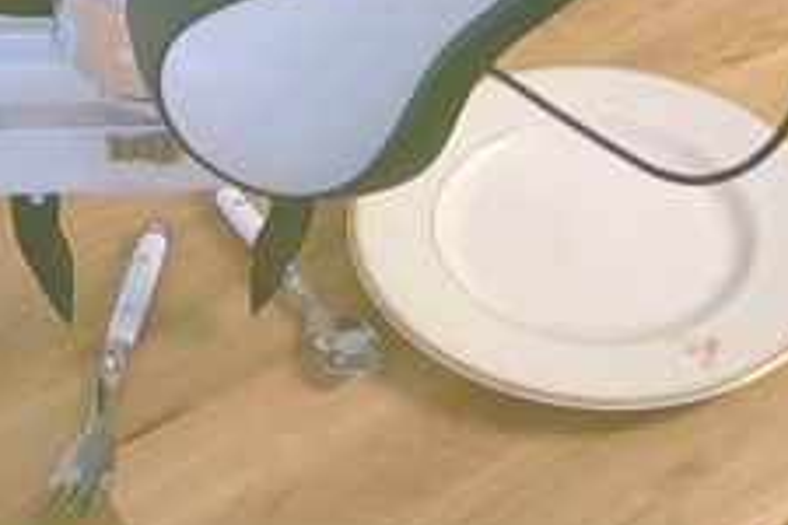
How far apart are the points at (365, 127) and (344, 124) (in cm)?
0.6
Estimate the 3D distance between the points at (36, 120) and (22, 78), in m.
0.03
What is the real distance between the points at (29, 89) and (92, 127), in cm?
3.2
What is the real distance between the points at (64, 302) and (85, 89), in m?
0.14
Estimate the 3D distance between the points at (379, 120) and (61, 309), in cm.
32.4
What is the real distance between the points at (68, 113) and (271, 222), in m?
0.11
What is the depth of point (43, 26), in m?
0.54
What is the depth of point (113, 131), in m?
0.56
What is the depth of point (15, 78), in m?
0.53
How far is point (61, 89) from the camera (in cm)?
54.0
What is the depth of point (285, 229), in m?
0.62
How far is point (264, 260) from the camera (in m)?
0.64
